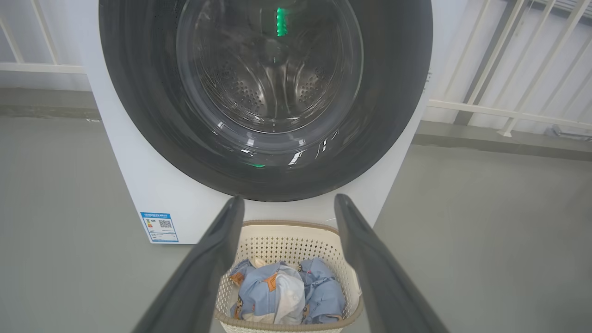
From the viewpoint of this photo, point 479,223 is 79.6 centimeters away.
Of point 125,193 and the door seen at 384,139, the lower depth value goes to the door seen at 384,139.
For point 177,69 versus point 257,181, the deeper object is point 257,181.
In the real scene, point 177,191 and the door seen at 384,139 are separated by 43.2 centimeters, point to point.
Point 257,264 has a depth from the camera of 54.5 centimeters.
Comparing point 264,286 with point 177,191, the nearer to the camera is point 264,286.
